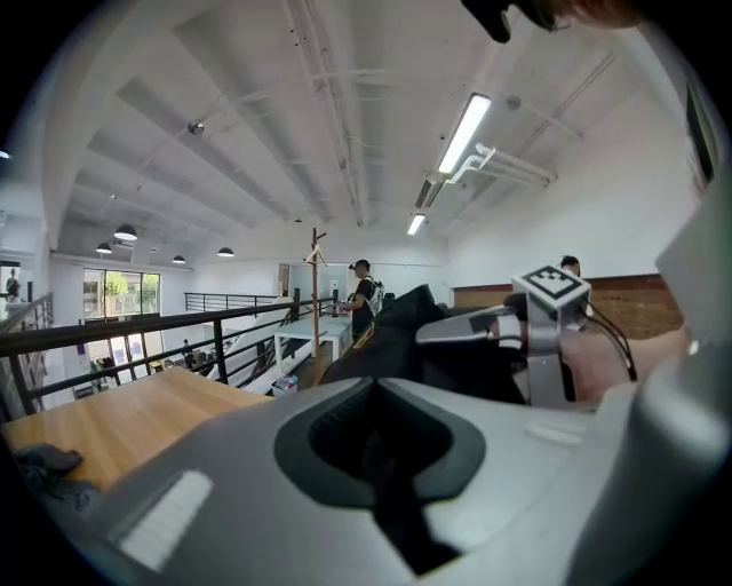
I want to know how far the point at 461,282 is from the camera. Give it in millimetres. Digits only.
4604
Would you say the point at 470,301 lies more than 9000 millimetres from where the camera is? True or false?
false
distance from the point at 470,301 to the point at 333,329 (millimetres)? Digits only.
3752
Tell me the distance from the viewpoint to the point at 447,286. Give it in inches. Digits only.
212.8
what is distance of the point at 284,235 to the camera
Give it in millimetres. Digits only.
5504
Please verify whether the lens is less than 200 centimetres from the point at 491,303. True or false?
false
